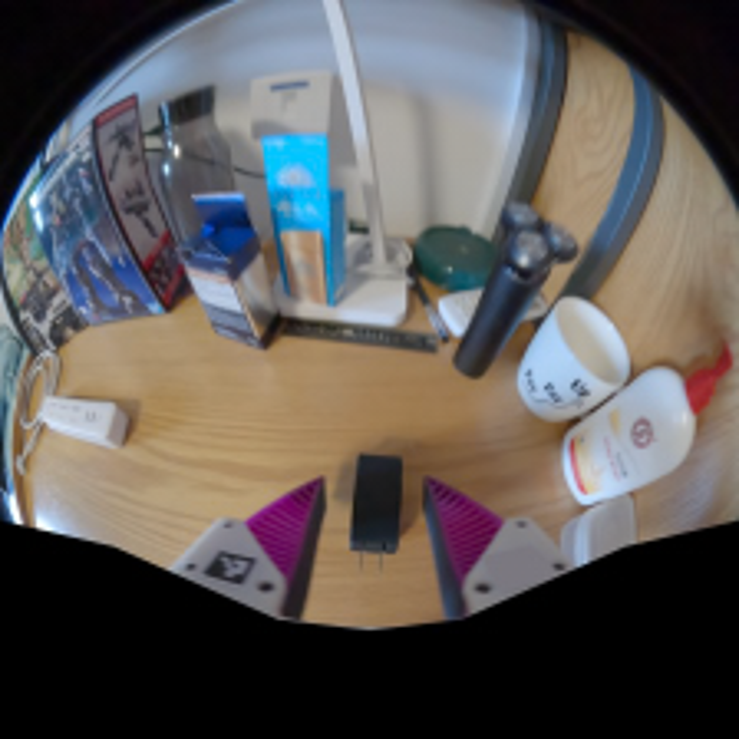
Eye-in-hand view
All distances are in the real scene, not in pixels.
As the crow flies, the spot at (456,133) to the spot at (255,179) is 278mm.
Of the spot at (460,166) and the spot at (374,127), the one in front from the camera's view is the spot at (374,127).
Between the spot at (555,357) and the spot at (456,133), the one more in the foreground is the spot at (555,357).
Looking through the camera, the spot at (341,542) is about 186mm away.
The range from the camera to the spot at (255,179) is 307mm.
Going straight from the spot at (341,542) to the spot at (189,242) covers 268mm.
